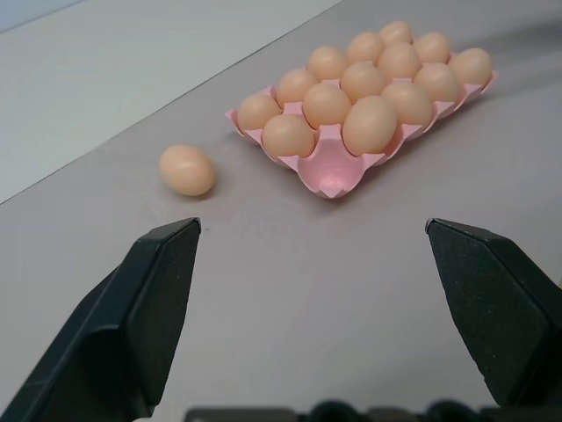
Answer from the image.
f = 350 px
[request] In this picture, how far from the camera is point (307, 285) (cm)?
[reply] 22.1 cm
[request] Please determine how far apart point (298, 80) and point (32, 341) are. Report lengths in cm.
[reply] 27.3 cm
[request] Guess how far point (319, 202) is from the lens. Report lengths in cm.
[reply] 26.6 cm
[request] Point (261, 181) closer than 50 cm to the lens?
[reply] yes
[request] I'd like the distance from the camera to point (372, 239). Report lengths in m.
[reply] 0.240 m
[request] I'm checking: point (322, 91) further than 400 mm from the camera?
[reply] no
